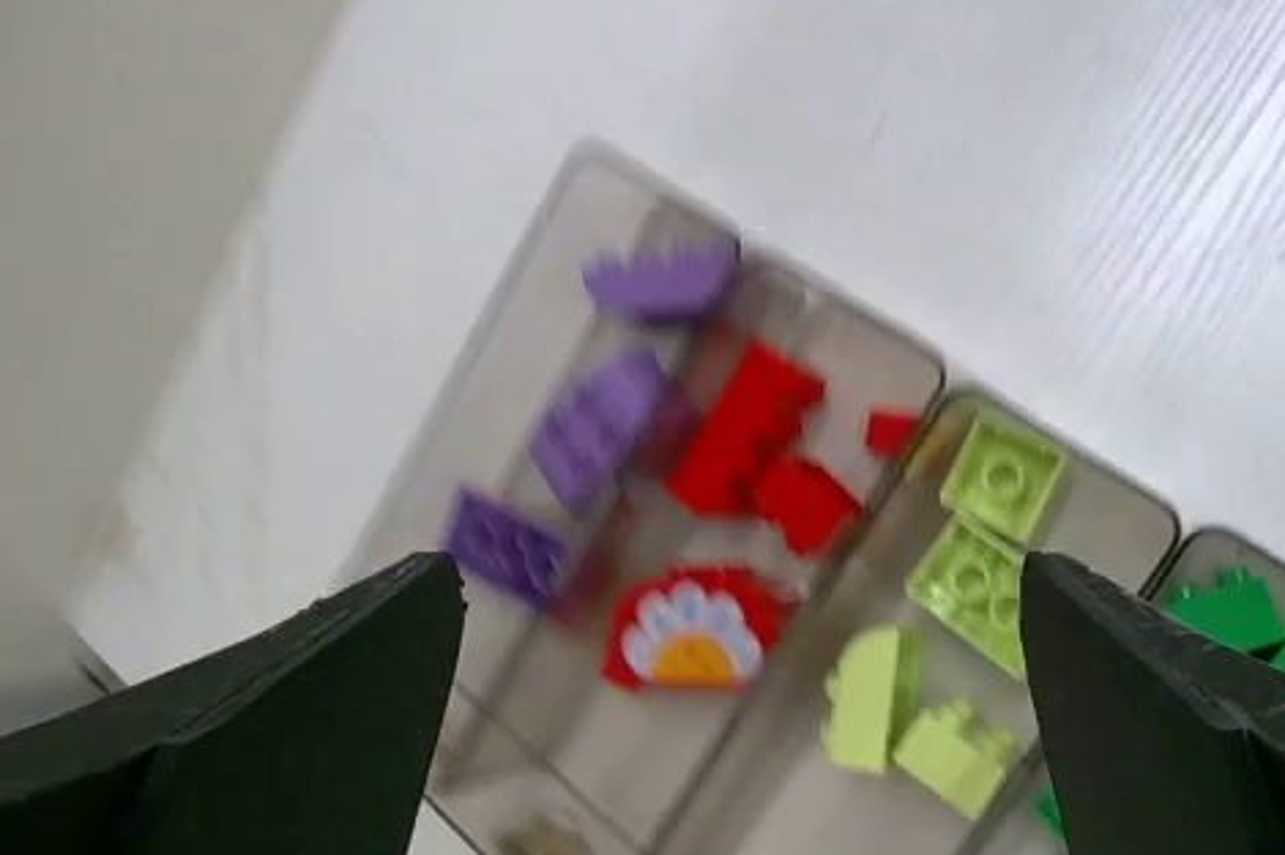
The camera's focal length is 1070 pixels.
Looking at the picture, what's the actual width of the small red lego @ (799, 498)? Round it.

3 cm

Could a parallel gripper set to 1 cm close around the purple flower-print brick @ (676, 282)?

nope

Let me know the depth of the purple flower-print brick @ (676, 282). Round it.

38 cm

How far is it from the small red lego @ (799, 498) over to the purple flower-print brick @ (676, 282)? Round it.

9 cm

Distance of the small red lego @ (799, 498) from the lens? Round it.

36 cm

